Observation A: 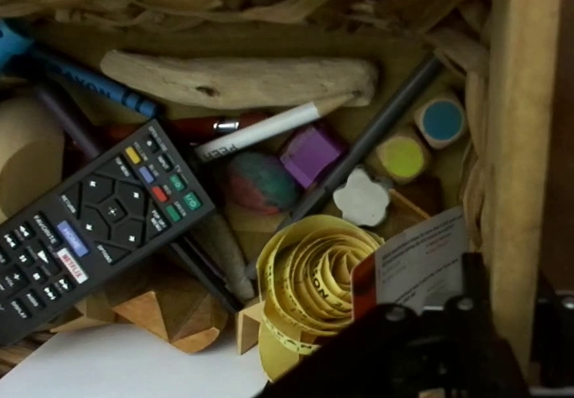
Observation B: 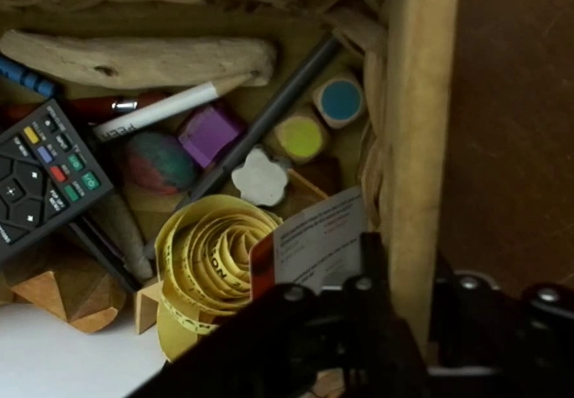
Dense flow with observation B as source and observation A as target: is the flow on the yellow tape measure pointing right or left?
right
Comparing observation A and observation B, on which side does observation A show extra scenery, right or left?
left
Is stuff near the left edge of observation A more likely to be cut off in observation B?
yes
